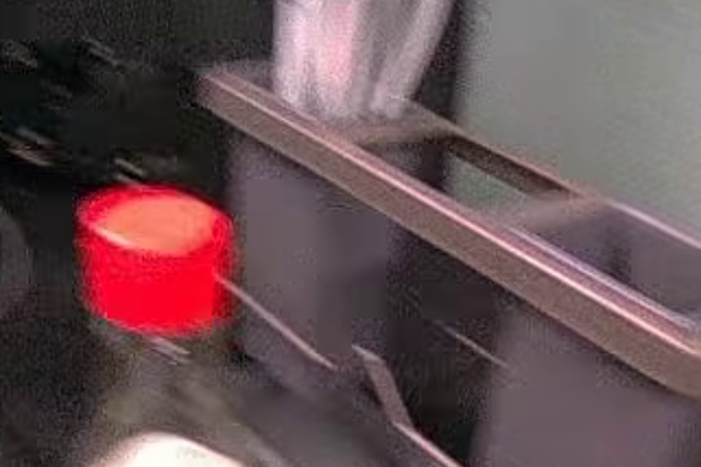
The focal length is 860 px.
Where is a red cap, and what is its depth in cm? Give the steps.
Pixel: (153, 245)
Edge pixels: (81, 260), (228, 260)
Size in pixels = 228 - 81 = 147 px
True size ≈ 3.3 cm
Depth = focal length × true size / size in pixels = 860 × 3.3 / 147 = 19.3 cm
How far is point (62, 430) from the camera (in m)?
0.378
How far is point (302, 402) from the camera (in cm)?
40.3
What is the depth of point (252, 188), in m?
0.340
